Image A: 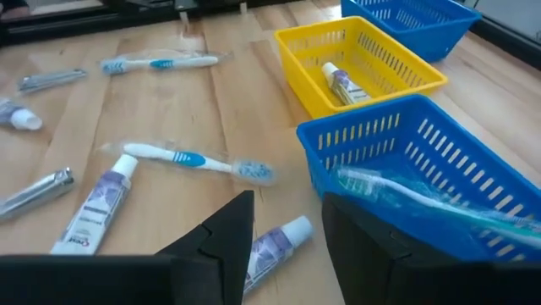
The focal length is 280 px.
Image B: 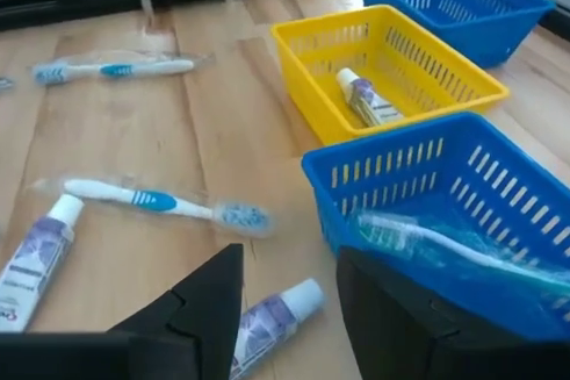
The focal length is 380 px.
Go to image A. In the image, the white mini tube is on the left.
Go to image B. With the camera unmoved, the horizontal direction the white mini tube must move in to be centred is right.
